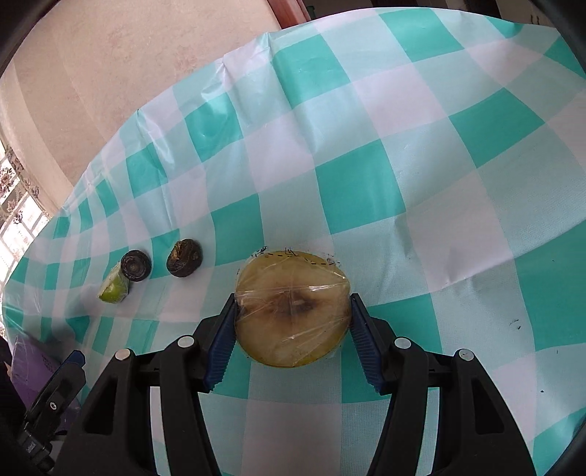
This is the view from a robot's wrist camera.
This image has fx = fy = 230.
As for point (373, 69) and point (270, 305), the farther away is point (373, 69).
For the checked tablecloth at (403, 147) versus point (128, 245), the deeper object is point (128, 245).
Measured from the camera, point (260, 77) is 16.2 cm away.
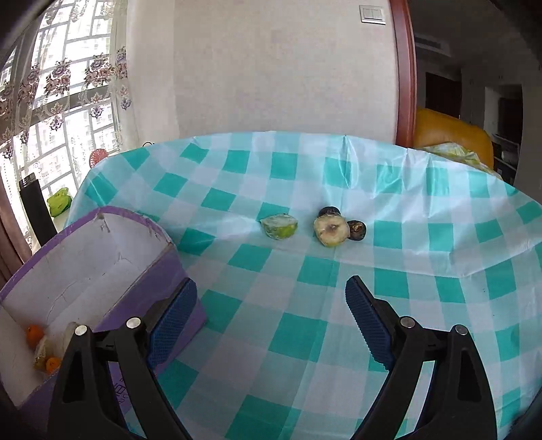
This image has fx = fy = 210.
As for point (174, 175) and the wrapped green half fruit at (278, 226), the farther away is point (174, 175).
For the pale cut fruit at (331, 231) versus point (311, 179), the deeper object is point (311, 179).
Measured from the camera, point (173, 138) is 73.7 cm away.
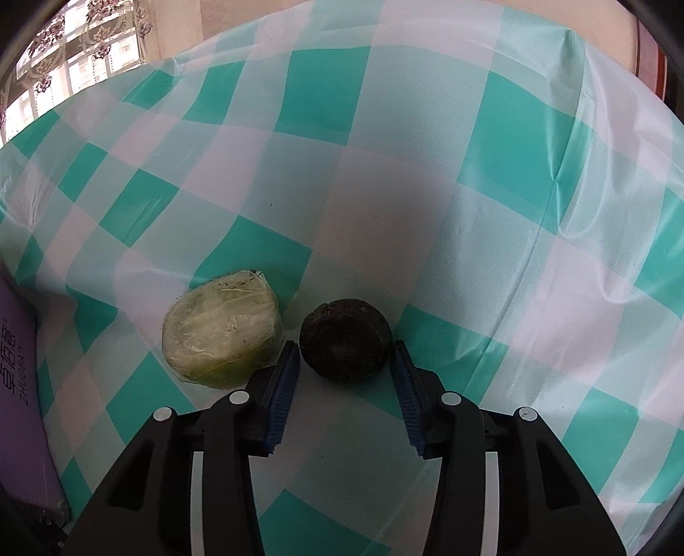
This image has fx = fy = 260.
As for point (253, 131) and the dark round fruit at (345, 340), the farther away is point (253, 131).
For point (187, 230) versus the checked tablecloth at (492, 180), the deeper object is point (187, 230).
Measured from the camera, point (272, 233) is 14.5 cm away.
